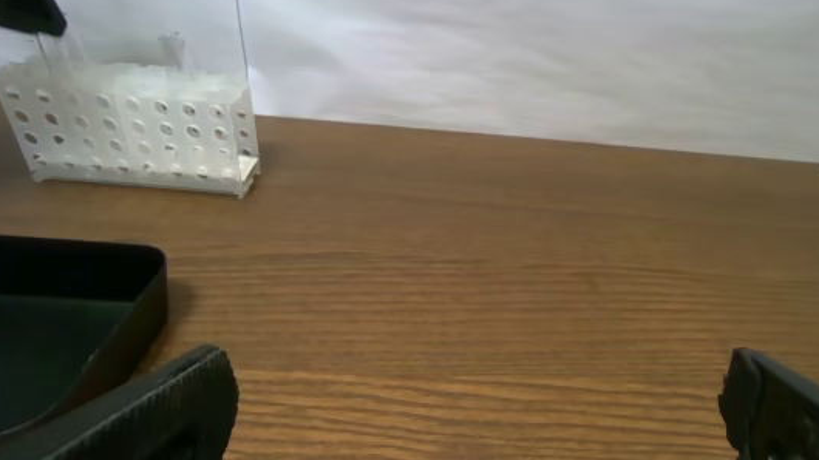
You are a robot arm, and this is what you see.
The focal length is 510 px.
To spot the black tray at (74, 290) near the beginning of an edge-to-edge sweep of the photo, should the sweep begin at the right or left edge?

left

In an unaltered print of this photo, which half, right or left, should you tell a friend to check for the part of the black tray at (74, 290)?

left

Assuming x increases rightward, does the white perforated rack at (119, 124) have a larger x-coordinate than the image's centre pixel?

no

